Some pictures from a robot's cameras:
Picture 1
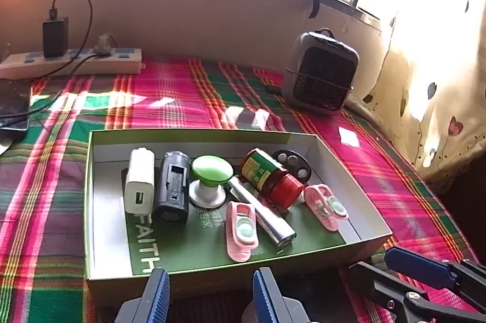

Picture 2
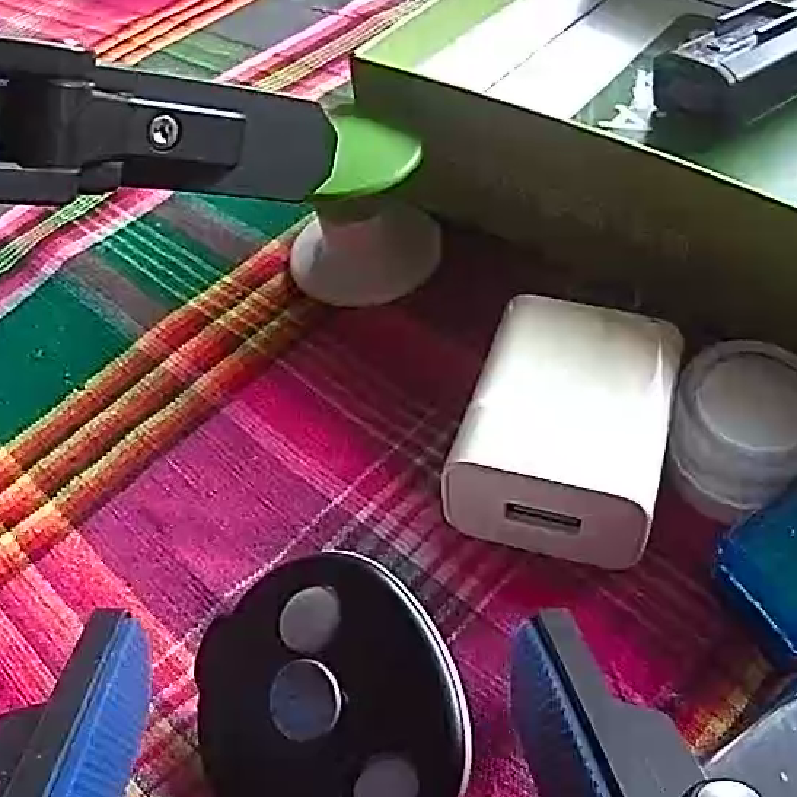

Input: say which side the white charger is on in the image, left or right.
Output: right
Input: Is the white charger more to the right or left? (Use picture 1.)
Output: left
